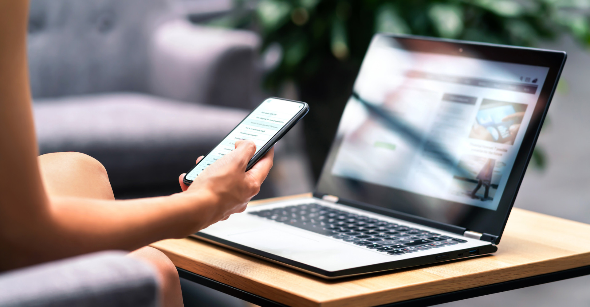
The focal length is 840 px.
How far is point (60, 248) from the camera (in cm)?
62.3
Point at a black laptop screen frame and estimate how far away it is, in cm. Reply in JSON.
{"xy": [414, 200], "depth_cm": 90.8}
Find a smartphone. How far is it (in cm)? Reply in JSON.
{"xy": [256, 131], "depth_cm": 81.9}
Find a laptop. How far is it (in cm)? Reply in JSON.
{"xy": [412, 160], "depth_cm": 92.9}
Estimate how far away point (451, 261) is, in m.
0.779
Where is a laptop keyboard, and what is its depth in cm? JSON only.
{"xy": [358, 228], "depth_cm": 84.9}
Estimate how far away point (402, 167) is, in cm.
93.6
